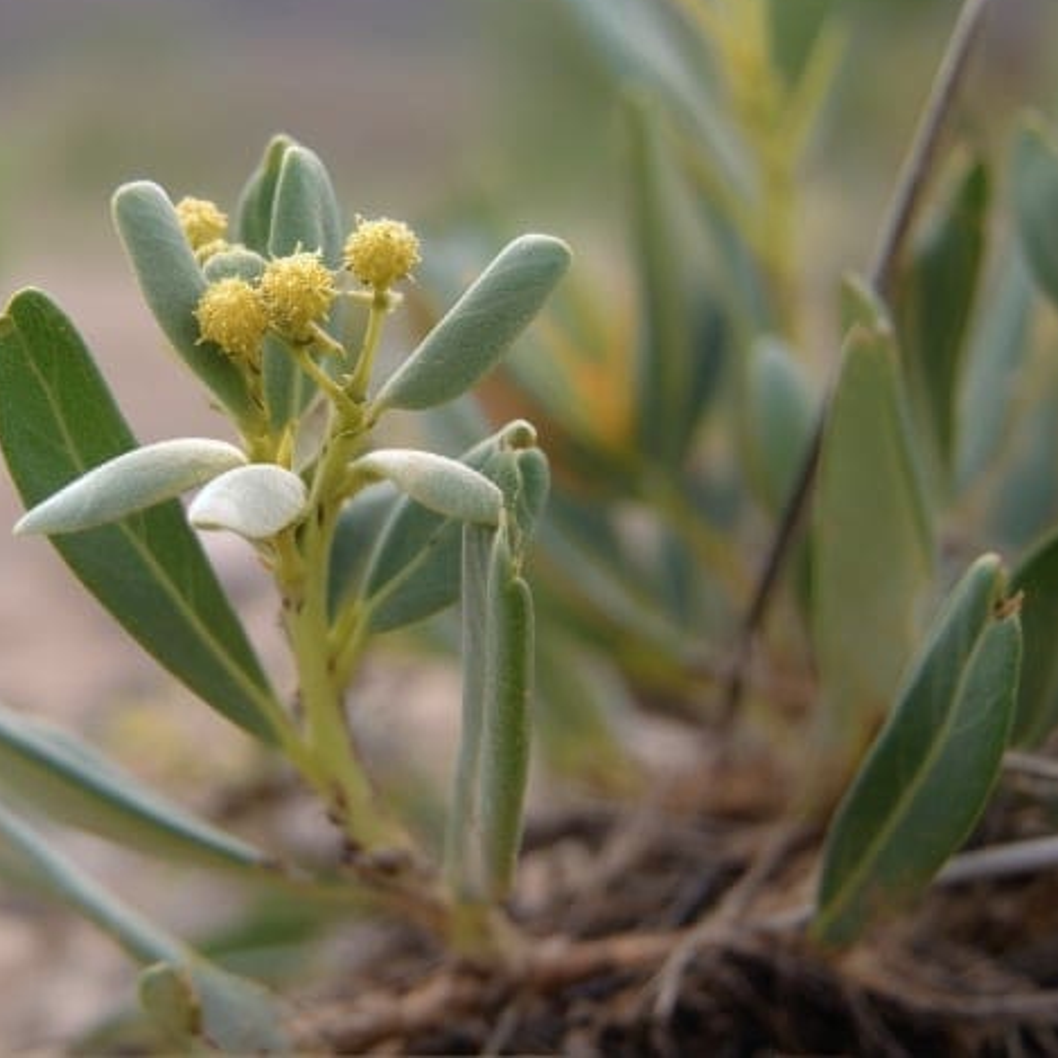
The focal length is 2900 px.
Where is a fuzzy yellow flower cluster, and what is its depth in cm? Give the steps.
Position in the image: (287, 283)
Opposite edges: (199, 301), (418, 256)
Size in pixels = sqrt((418 - 199)**2 + (301 - 256)**2) = 224 px
Physical size ~ 2.7 cm
Depth = focal length * physical size / size in pixels = 2900 * 2.7 / 224 = 35.0 cm
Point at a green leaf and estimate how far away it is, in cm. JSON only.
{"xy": [131, 549], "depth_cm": 38.6}
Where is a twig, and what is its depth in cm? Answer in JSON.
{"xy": [880, 285], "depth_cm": 43.9}
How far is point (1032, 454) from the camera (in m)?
0.559
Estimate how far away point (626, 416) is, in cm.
55.6
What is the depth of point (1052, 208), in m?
0.445
